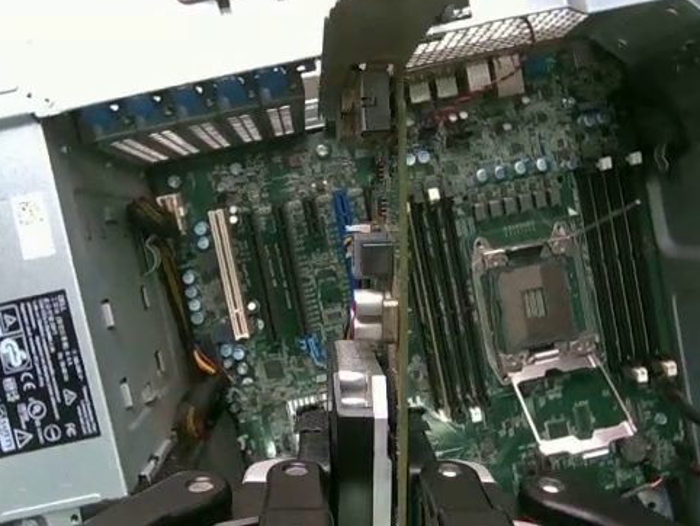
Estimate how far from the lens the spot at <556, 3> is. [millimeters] 237 millimeters
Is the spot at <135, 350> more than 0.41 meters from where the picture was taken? no
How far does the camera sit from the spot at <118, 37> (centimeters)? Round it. 39 centimeters
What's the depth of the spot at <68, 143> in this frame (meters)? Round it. 0.25 meters
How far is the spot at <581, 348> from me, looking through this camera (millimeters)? 395 millimeters
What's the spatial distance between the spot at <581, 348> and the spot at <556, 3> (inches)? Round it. 9 inches
